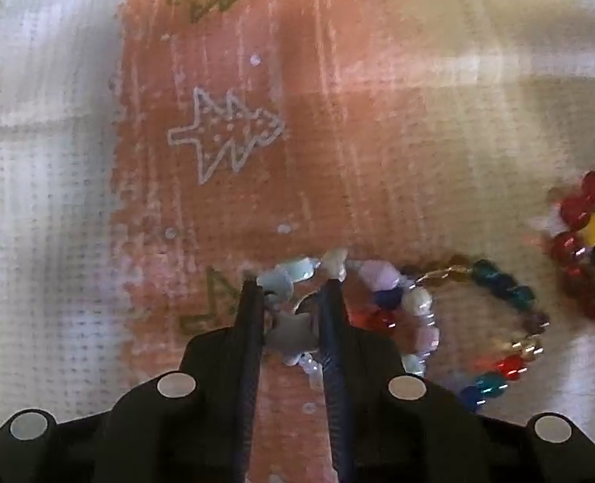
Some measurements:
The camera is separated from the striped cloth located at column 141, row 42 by 7 inches.
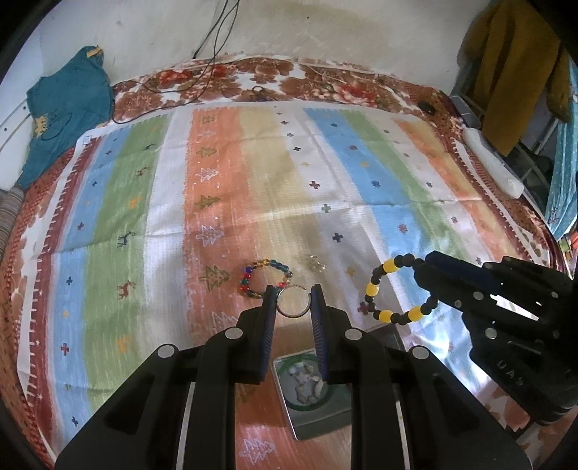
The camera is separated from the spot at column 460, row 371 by 9 inches.
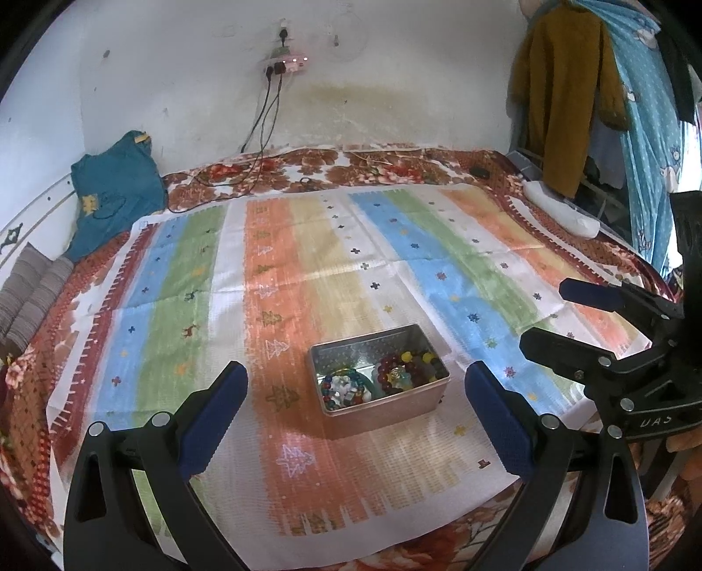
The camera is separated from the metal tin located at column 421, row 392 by 10 inches.
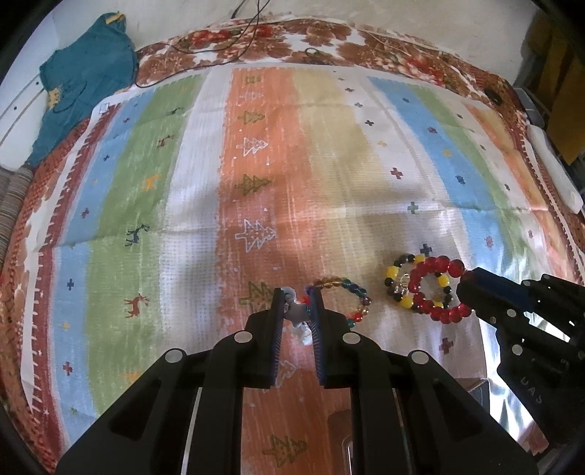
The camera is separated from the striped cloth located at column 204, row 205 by 9 inches.
